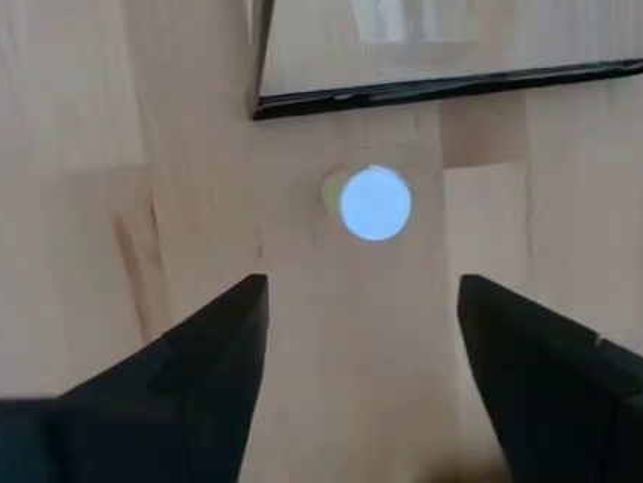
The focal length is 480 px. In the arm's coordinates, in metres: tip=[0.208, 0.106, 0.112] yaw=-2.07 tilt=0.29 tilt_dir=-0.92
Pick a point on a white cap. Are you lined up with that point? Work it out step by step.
White cap: pixel (375, 202)
Going straight down, the gripper lands at: (313, 229)
Error right in the picture ≈ 0.017 m
Error up in the picture ≈ 0.017 m
Picture right, in the arm's axes = (cos(yaw), sin(yaw)) = (cos(-2.07), sin(-2.07)) = (-0.479, -0.878)
Picture up, in the arm's axes = (-sin(yaw), cos(yaw)) = (0.878, -0.479)
Move = error right * picture right + error up * picture up = 0.017 * (-0.479, -0.878) + 0.017 * (0.878, -0.479) = (0.007, -0.023) m
New position = tip + move = (0.208, 0.106) + (0.007, -0.023) = (0.215, 0.083) m
Distance to move = sqrt(0.007^2 + (-0.023)^2) = 0.024 m
Lined up (within 0.02 m)? 0.024 >= 0.02, so no
